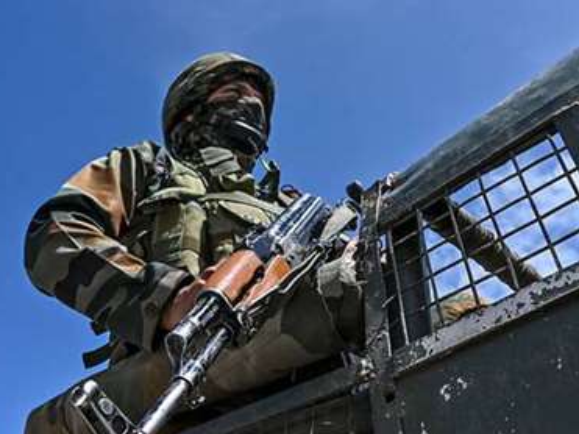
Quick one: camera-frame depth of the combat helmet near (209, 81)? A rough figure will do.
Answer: approx. 2.61 m
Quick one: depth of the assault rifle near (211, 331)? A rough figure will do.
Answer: approx. 1.69 m
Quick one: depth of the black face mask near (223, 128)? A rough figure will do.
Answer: approx. 2.60 m
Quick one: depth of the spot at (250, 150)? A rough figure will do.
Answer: approx. 2.60 m
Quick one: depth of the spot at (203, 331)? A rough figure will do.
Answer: approx. 1.67 m
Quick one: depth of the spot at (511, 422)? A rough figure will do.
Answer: approx. 1.38 m
